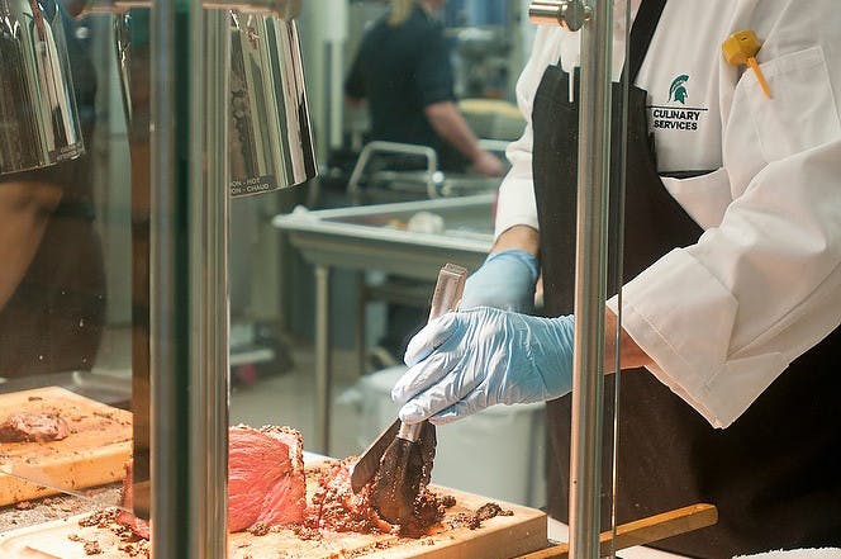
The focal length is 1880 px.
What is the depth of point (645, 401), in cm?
193.2
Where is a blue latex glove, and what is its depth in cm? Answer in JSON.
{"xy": [484, 364], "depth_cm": 163.1}
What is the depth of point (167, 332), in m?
1.137
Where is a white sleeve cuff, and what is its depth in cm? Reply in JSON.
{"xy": [694, 337], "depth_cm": 184.9}
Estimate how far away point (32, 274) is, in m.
1.730
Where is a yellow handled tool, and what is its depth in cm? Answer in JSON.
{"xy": [745, 53], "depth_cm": 190.1}
